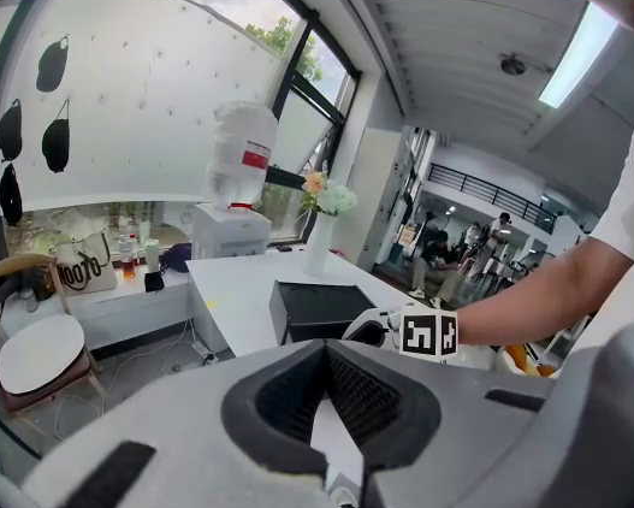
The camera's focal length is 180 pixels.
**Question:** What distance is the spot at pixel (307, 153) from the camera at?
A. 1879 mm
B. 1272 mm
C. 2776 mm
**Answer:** A. 1879 mm

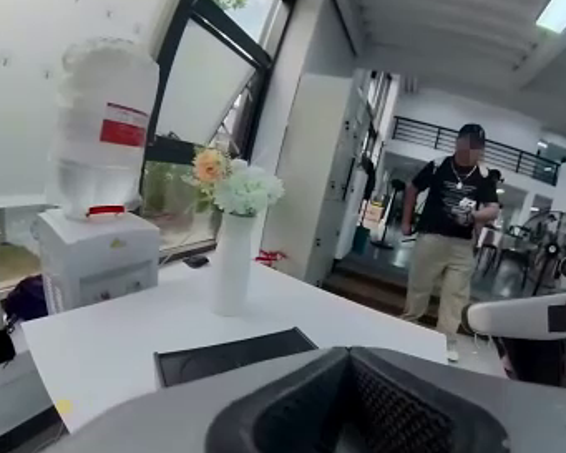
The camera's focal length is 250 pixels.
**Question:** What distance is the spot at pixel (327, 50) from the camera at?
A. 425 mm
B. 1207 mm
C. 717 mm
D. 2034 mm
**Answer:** D. 2034 mm

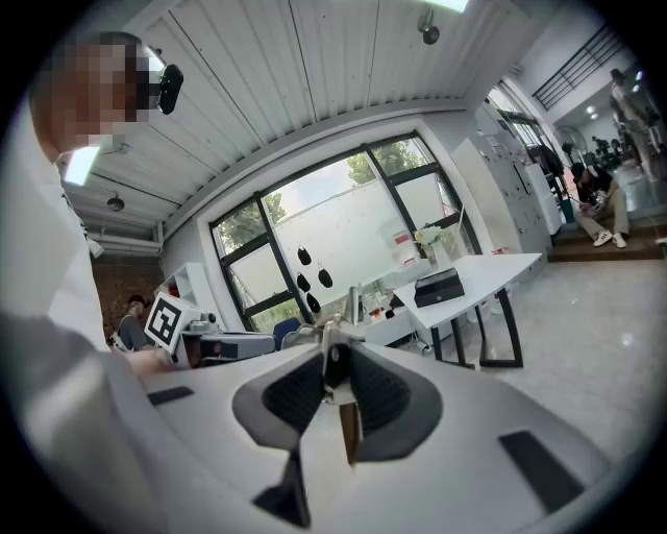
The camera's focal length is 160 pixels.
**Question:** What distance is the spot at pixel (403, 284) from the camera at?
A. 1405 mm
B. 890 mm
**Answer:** A. 1405 mm

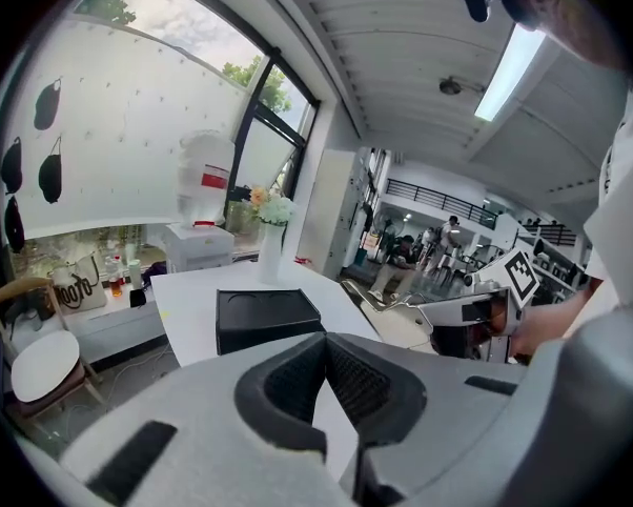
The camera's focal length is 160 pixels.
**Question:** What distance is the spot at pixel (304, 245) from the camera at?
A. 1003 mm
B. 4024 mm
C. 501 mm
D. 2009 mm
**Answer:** D. 2009 mm

